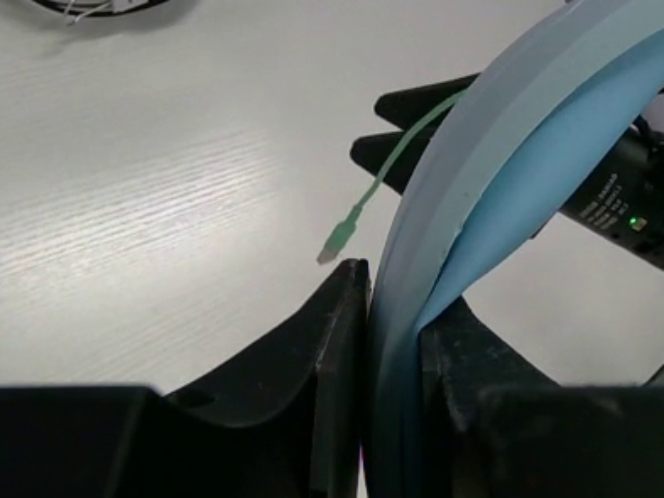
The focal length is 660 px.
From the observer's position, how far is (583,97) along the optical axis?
0.11 m

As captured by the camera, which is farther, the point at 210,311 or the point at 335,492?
the point at 210,311

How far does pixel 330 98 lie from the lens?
0.58 metres

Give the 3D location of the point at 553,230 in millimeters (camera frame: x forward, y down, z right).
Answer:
(656, -19, 226)

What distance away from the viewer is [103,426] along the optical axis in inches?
1.41

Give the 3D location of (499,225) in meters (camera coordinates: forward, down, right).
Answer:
(0.109, -0.004, 0.028)

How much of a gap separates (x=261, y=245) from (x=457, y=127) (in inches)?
15.87

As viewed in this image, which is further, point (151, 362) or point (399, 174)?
point (151, 362)

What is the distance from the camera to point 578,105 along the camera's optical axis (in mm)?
106

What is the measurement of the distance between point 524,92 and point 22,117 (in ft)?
1.42

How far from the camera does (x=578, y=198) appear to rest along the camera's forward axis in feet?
1.01

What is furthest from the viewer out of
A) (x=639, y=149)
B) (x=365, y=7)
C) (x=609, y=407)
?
(x=365, y=7)

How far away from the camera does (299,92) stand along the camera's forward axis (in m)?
0.56

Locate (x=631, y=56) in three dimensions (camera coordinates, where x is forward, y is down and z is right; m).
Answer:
(0.103, -0.032, 0.050)

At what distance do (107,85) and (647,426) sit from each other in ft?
1.67

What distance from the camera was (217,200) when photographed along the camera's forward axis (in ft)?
1.65

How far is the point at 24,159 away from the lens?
1.486 ft

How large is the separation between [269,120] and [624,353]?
421 millimetres

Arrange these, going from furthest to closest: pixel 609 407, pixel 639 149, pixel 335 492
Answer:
pixel 639 149
pixel 335 492
pixel 609 407

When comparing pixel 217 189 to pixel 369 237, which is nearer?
pixel 217 189

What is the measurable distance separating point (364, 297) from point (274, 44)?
47.9cm

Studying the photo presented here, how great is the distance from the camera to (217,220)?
0.50 metres

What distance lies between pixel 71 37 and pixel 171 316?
214mm
